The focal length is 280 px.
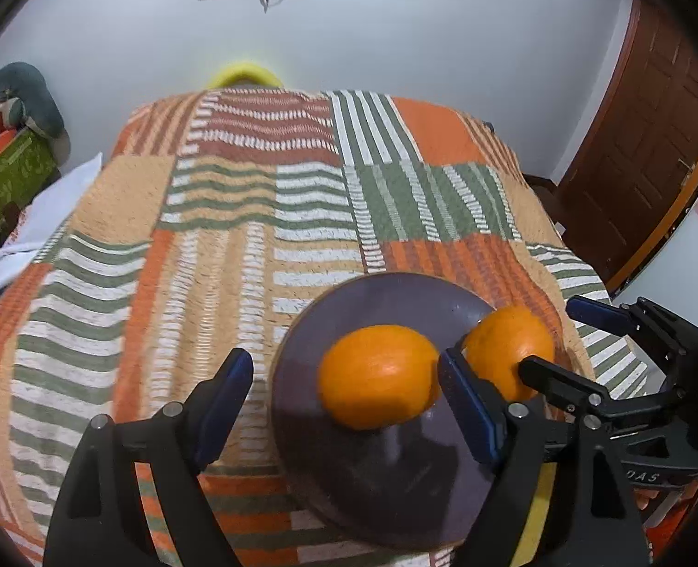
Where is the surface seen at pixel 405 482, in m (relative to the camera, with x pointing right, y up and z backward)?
(0.033, -0.117, -0.135)

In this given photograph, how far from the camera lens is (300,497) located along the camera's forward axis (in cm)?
10.9

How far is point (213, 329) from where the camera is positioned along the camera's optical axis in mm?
176

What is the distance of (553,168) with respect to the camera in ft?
5.18

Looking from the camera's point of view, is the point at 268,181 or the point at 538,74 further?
the point at 538,74

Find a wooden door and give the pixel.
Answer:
(641, 132)

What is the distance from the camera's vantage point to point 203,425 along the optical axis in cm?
6.6

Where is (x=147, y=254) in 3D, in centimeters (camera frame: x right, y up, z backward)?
(-16.9, 2.4, -19.3)

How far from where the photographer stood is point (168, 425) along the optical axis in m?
0.06

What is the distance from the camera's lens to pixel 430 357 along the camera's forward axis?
0.432 feet

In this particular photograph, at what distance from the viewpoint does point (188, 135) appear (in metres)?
0.27

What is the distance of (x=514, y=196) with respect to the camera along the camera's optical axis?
34.8 cm

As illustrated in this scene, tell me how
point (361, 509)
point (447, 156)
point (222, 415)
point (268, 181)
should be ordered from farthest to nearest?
point (447, 156) > point (268, 181) > point (361, 509) > point (222, 415)

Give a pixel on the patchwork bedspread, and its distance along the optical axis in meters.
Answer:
(253,220), 0.235 meters

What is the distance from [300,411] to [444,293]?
0.13 meters

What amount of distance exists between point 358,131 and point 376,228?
7.13 inches

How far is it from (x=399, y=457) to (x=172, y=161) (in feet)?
1.13

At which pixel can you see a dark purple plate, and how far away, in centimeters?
(346,478), 12.9 centimeters

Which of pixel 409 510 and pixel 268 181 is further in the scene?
pixel 268 181

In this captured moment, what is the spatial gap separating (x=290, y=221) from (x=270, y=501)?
0.22 metres
